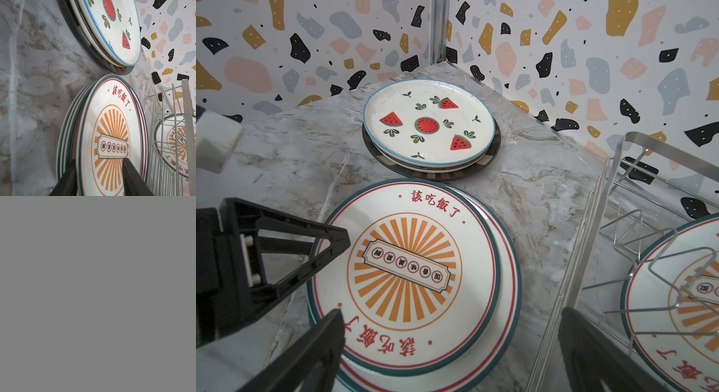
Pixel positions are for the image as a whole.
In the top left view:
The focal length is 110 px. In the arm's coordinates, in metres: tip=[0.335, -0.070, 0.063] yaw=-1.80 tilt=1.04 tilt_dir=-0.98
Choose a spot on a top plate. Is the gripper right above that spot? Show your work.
Top plate: pixel (111, 129)
Going straight down, the gripper lands at: (85, 163)
Gap right in the picture ≈ 0.060 m
Gap up in the picture ≈ 0.029 m
Picture right, in the arm's axes = (cos(yaw), sin(yaw)) = (cos(-1.80), sin(-1.80)) = (-0.227, -0.974)
Picture up, in the arm's axes = (-sin(yaw), cos(yaw)) = (0.974, -0.227)
Move = gap right × picture right + gap up × picture up = 0.060 × (-0.227, -0.974) + 0.029 × (0.974, -0.227) = (0.015, -0.065) m
Goal = tip + move = (0.335, -0.070) + (0.015, -0.065) = (0.350, -0.135) m
Distance to move = √(0.015² + (-0.065)²) = 0.067 m
Lined up (within 0.02 m)? 0.067 ≥ 0.02, so no
